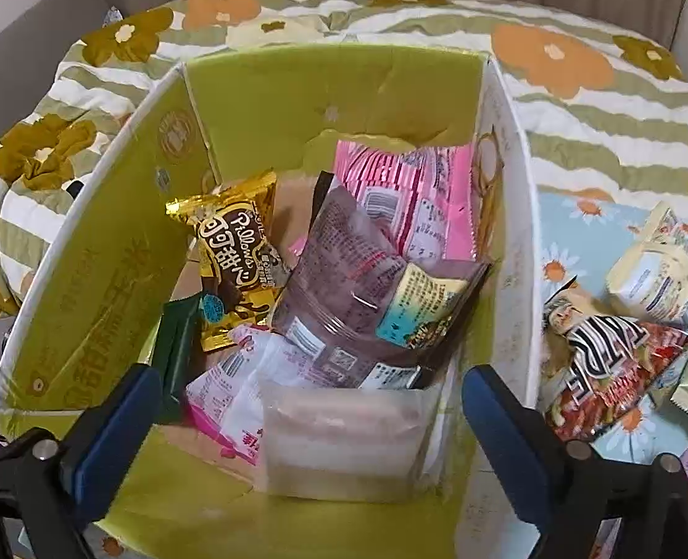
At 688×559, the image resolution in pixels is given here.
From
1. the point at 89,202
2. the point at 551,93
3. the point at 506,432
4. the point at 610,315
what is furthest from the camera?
the point at 551,93

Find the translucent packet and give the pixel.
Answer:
(338,435)

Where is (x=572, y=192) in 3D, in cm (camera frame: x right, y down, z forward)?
(35.8, -12.9, 50.0)

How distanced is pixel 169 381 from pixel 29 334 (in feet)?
0.306

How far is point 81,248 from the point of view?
18.6cm

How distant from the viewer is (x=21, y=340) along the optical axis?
0.144 meters

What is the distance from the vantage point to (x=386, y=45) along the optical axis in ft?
0.719

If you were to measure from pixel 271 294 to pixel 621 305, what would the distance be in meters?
0.212

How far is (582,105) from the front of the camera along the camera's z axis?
0.578 metres

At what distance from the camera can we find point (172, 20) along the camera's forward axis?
2.702 ft

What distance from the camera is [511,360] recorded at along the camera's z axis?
0.135 m

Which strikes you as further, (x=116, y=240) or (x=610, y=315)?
(x=116, y=240)

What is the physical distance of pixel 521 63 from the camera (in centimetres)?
63.6

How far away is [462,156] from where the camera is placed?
0.246 metres

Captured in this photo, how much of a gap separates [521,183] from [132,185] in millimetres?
237

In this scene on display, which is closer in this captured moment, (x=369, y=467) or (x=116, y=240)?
(x=369, y=467)

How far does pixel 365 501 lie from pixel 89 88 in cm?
104.0

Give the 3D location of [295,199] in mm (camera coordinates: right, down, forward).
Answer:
(-37, -63, 292)
